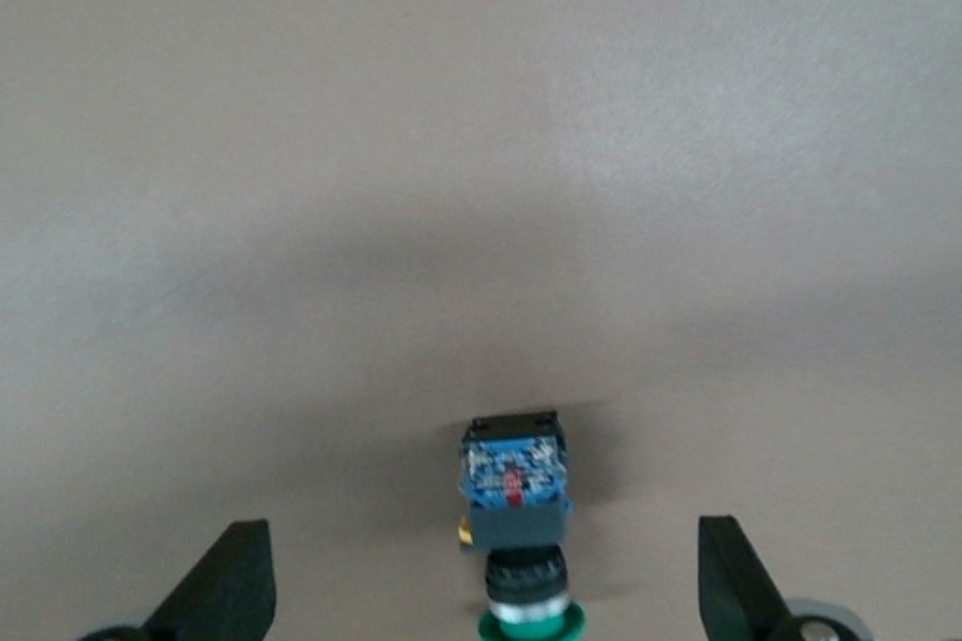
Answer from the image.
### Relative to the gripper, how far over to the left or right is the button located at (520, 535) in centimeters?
0.7 cm to the right

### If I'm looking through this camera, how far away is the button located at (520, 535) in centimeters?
24.5 cm

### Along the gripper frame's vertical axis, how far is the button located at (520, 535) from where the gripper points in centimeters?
4.0 cm down

